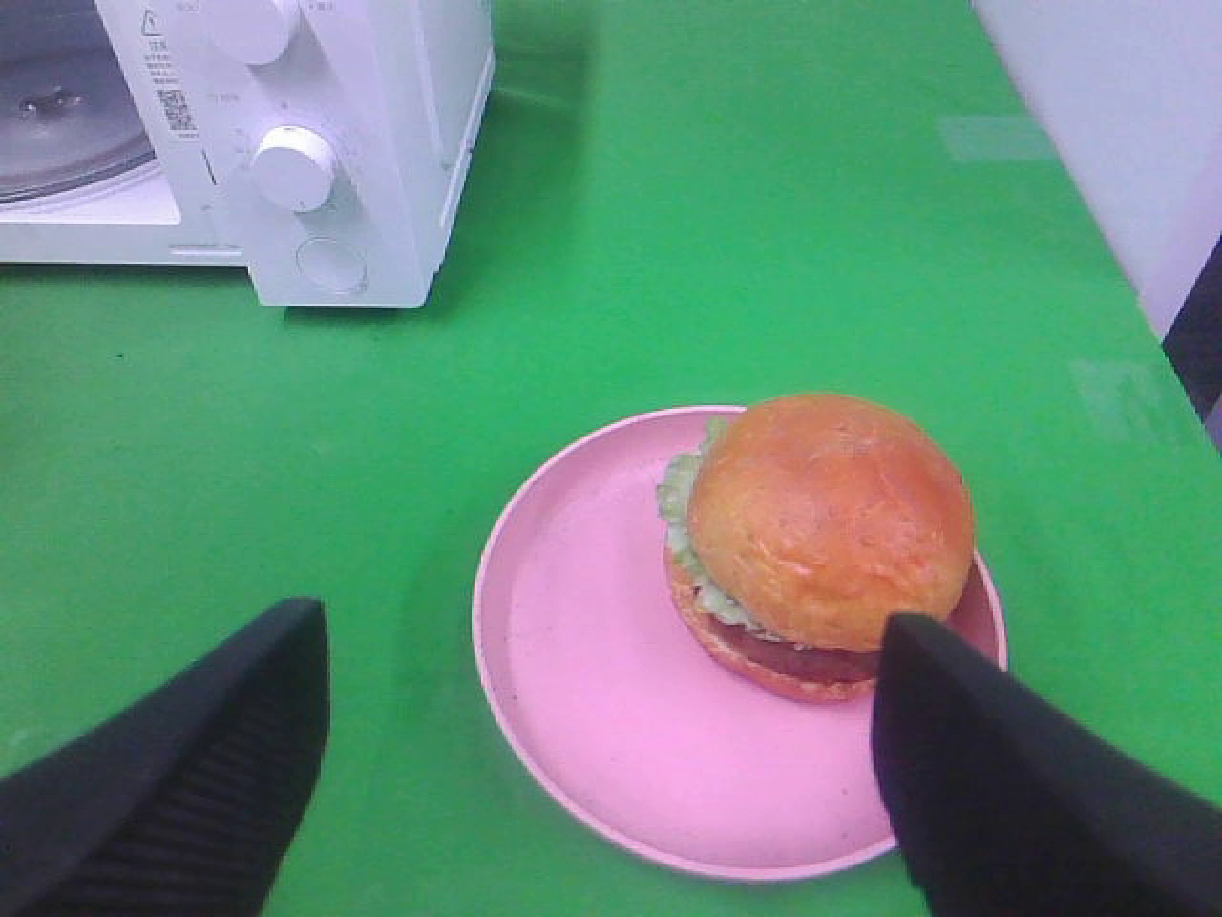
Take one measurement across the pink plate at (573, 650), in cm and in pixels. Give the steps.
True size ≈ 18.9 cm
Edge pixels: (564, 450), (761, 879)
Apparent size = √((761 − 564)² + (879 − 450)²) = 472 px
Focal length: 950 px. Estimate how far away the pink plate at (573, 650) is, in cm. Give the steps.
Depth = focal length × true size / apparent size = 950 × 18.9 / 472 = 38.0 cm
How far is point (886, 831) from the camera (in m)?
0.33
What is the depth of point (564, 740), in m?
0.36
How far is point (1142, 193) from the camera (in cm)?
55.4
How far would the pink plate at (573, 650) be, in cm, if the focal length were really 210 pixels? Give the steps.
Depth = focal length × true size / apparent size = 210 × 18.9 / 472 = 8.4 cm
